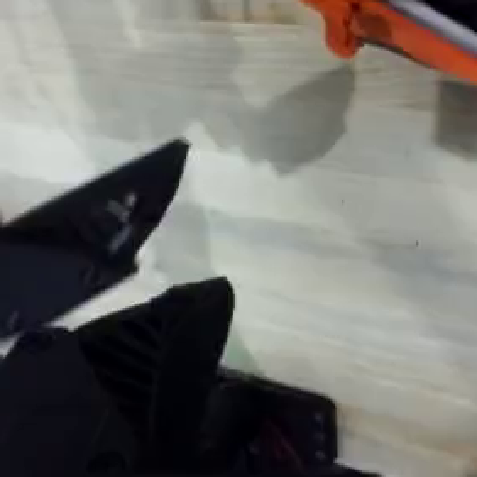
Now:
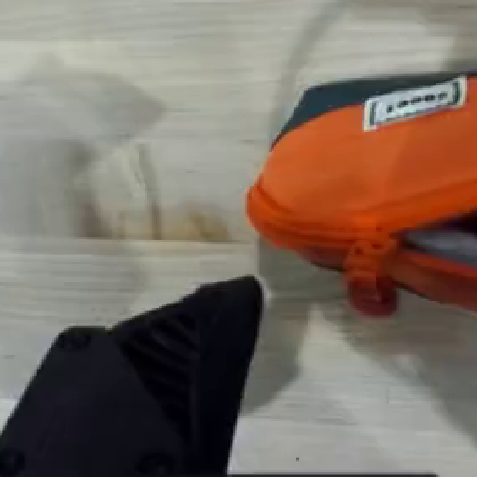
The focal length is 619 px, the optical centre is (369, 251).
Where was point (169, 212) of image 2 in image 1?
out of view
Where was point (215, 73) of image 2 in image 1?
out of view
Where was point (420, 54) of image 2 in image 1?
out of view
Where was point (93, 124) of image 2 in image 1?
out of view
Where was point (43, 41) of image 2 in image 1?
out of view
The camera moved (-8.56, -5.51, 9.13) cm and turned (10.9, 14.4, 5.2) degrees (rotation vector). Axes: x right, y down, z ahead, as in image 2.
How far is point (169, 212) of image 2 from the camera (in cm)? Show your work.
Match in image 1: out of view, so can't triangulate
Estimated depth: about 28.9 cm
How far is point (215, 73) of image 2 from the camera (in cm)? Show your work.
Match in image 1: out of view, so can't triangulate
Estimated depth: about 26.9 cm
